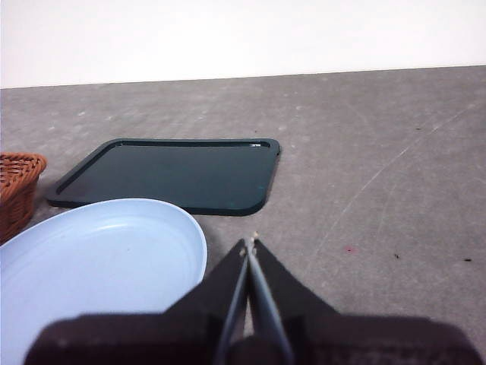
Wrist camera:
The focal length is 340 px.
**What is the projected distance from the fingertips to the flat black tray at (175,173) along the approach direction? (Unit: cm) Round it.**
30

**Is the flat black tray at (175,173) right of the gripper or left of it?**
left

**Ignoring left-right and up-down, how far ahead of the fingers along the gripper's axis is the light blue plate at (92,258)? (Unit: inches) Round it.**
7

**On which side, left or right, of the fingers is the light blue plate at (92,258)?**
left

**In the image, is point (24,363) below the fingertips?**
yes

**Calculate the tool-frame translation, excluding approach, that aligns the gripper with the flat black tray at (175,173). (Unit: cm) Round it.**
left by 9, down by 7

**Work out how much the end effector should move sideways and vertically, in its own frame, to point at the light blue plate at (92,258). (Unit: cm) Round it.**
left by 15, down by 11

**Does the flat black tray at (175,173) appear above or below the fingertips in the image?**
above

